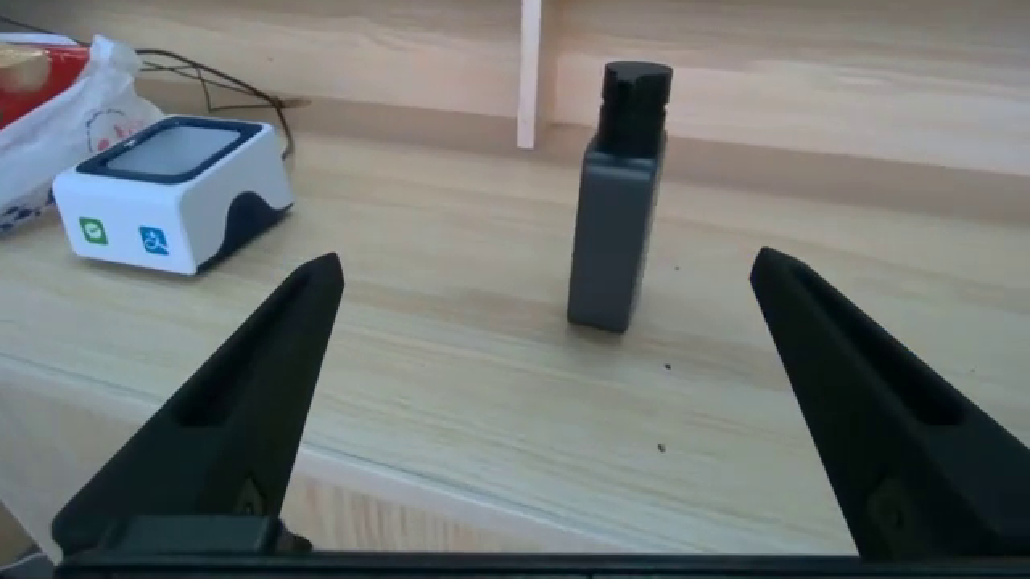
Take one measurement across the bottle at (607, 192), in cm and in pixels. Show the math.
Real span ~ 3.5 cm
Opposite edges: (579, 187), (655, 201)
Span in pixels = sqrt((655 - 579)**2 + (201 - 187)**2) = 77 px
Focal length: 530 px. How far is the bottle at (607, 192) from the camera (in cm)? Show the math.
Depth = focal length * real span / span in pixels = 530 * 3.5 / 77 = 24.1 cm
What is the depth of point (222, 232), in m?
0.333
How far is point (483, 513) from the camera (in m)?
0.204
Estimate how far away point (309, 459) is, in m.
0.223
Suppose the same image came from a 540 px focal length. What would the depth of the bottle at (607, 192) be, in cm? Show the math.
Depth = focal length * real span / span in pixels = 540 * 3.5 / 77 = 24.5 cm
